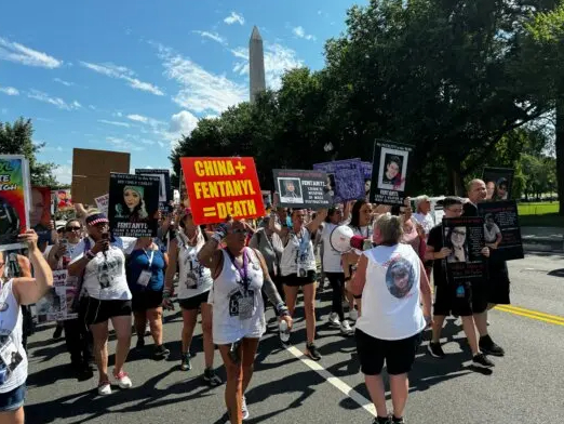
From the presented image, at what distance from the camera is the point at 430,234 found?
547 centimetres

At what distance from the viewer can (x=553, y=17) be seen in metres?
20.0

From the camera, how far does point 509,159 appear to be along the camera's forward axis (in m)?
36.5

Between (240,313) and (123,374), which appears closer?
(240,313)

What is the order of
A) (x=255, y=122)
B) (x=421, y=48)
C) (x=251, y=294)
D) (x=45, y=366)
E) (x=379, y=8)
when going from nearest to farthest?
(x=251, y=294), (x=45, y=366), (x=421, y=48), (x=379, y=8), (x=255, y=122)

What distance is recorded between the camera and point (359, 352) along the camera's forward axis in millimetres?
3775

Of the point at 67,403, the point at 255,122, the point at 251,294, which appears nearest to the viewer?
the point at 251,294

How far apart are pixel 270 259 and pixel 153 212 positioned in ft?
7.86

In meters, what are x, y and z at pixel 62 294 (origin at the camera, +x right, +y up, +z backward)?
(-2.76, -1.04, -5.93)

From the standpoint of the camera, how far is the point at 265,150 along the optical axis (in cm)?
4280

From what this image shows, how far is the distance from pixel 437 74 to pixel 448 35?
84.6 inches

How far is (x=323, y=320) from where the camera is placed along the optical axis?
7.45m

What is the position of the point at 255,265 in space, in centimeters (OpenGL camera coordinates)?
(-22, -46, -398)

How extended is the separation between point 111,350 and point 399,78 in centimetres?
2510

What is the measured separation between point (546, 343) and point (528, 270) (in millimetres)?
5978

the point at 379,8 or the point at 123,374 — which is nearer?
the point at 123,374

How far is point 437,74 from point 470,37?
2.69m

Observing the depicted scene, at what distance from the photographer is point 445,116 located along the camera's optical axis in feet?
84.0

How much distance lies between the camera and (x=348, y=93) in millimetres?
33634

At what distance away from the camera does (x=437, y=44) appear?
2558 centimetres

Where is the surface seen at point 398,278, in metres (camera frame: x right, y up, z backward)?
(0.89, -0.51, -3.58)

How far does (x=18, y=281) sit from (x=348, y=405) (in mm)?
2970

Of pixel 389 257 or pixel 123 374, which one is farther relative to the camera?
pixel 123 374
